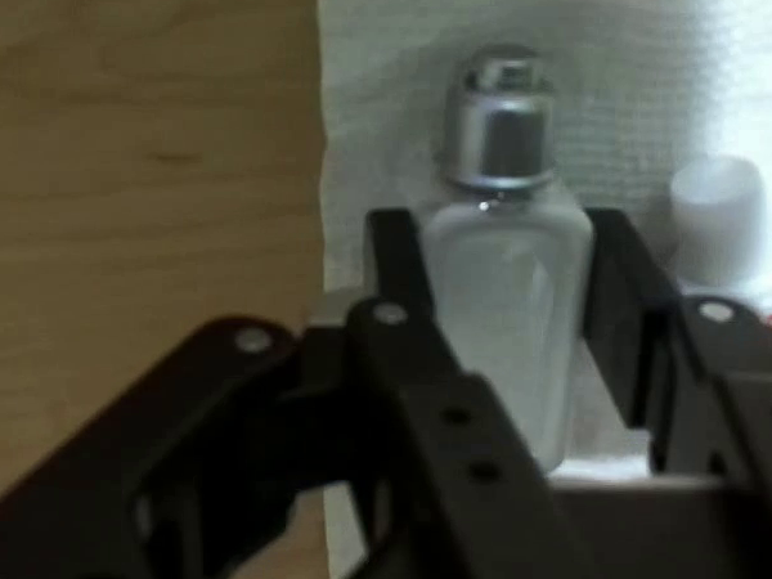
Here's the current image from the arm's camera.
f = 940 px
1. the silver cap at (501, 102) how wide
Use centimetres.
Approximately 1.8 cm.
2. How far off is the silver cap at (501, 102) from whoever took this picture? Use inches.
Approximately 6.2 in.
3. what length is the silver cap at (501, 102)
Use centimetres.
Approximately 2.6 cm.
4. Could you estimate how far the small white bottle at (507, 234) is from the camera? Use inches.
Approximately 6.2 in.
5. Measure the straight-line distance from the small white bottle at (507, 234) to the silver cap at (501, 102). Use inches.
Approximately 0.9 in.
